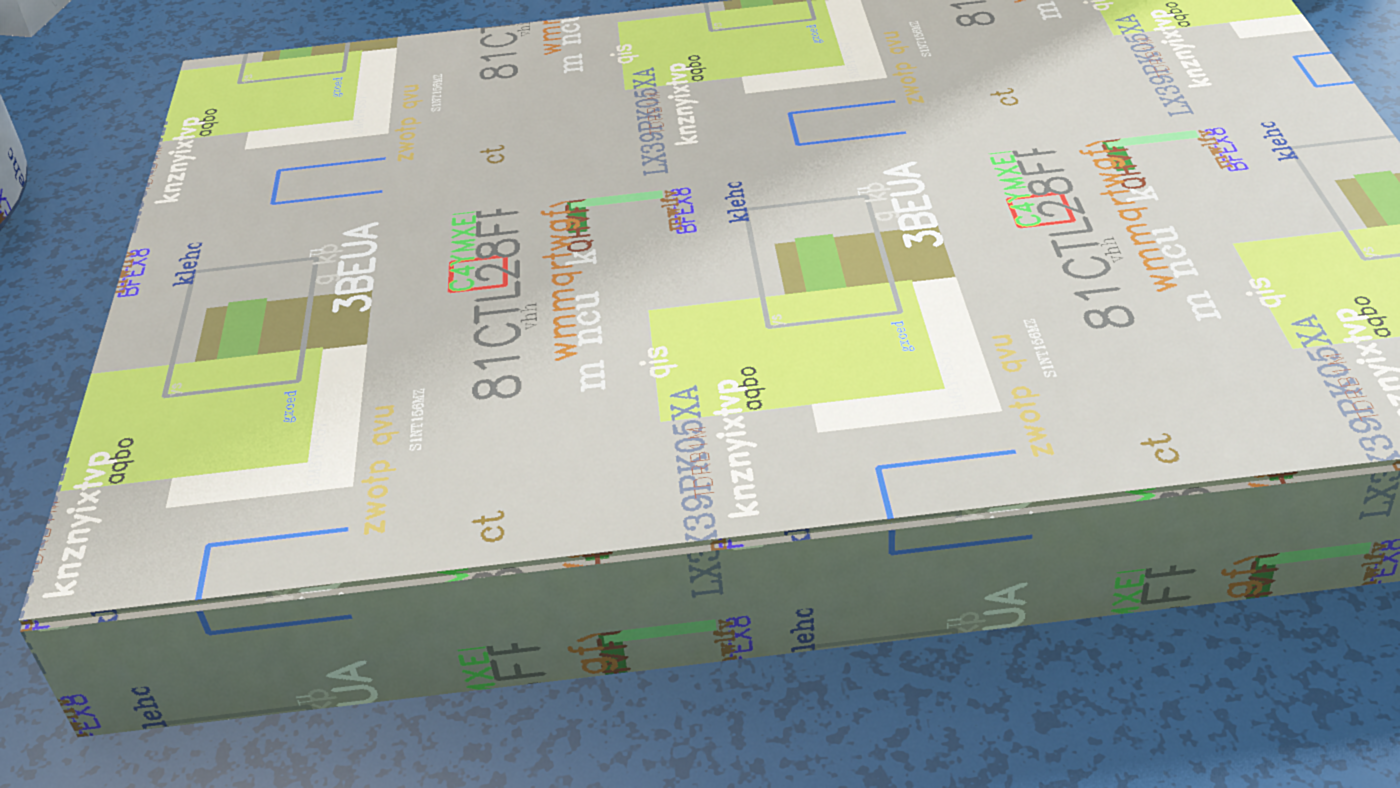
The distance between the camera and the point at <980, 467> comes out to 20.5 cm.
The straight-line distance between the point at <498, 260> and the point at <774, 312> is 4.4 cm.
In the real scene, the point at <407, 505> and the point at <806, 125> are separated by 10.0 cm, point to point.
Of the two, the point at <806, 125> and the point at <565, 329>, the one nearest the camera is the point at <565, 329>.
